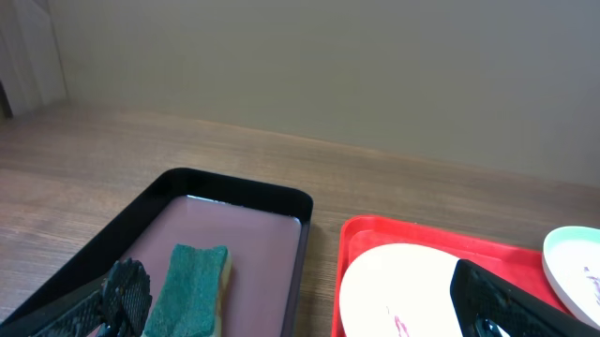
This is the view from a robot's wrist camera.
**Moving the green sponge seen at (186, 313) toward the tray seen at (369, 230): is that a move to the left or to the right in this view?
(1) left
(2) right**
2

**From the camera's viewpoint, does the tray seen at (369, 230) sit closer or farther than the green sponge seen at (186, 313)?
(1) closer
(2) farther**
2

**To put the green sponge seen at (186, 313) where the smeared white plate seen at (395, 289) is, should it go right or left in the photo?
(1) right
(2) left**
1

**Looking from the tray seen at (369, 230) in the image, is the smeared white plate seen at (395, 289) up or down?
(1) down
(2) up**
1

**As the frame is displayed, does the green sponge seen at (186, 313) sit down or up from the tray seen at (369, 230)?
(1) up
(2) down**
2

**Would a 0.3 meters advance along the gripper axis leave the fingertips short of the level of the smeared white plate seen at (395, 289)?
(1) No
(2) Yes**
1

